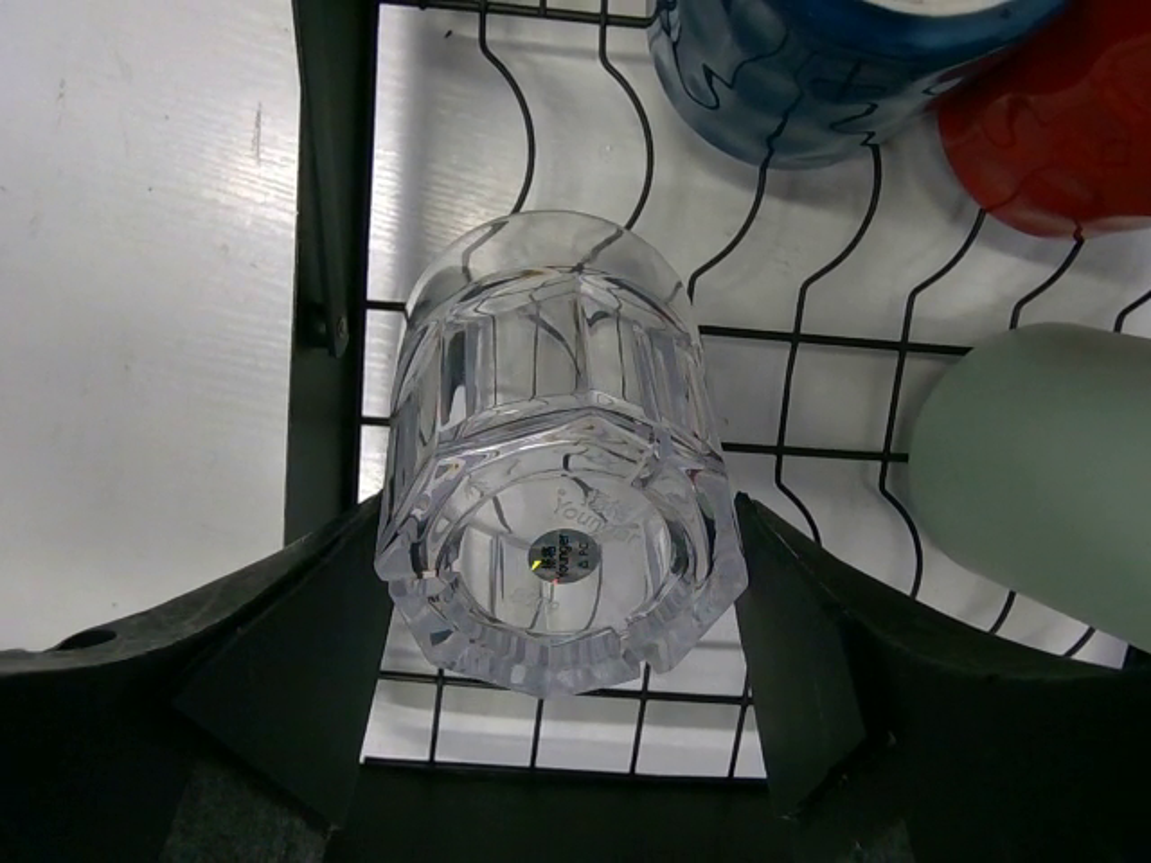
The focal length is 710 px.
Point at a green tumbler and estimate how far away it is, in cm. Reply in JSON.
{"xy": [1033, 432], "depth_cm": 17.9}
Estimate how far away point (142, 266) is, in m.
0.240
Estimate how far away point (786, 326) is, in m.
0.239
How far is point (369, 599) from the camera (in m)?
0.127
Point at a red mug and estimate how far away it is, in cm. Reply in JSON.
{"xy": [1049, 135], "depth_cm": 18.0}
